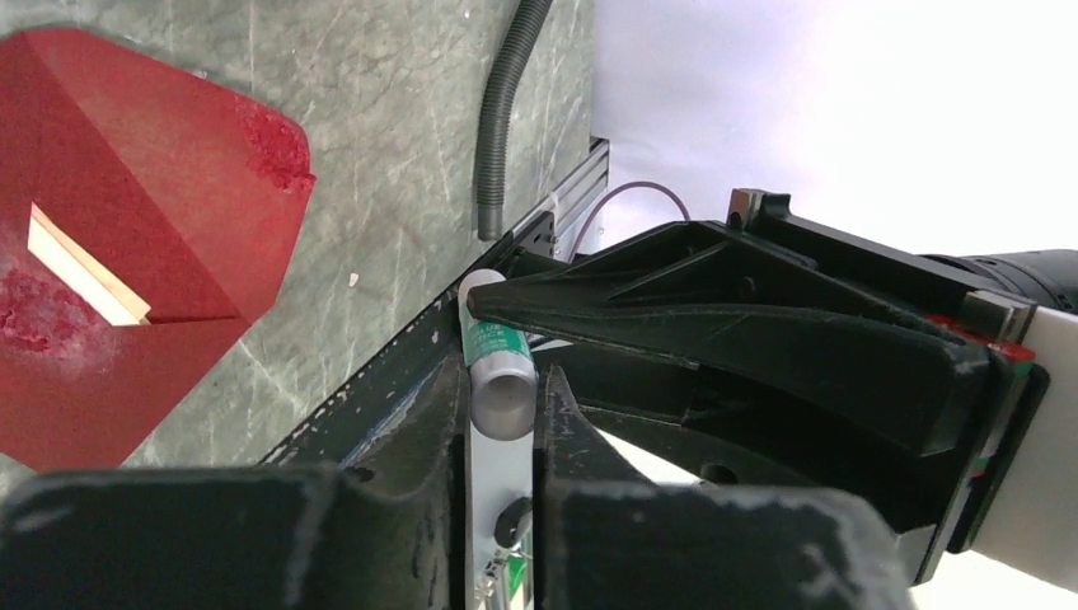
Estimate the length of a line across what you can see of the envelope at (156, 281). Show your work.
True span ≈ 17.3 cm
Edges: (156, 61), (156, 425)
Apparent span = 425 - 61 = 364 px
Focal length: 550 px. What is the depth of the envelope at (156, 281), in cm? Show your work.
Distance = focal length × true span / apparent span = 550 × 17.3 / 364 = 26.1 cm
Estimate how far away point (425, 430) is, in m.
0.095
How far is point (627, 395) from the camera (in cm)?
15.6
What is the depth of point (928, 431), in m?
0.106
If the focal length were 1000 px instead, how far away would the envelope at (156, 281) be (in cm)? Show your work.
Distance = focal length × true span / apparent span = 1000 × 17.3 / 364 = 47.5 cm
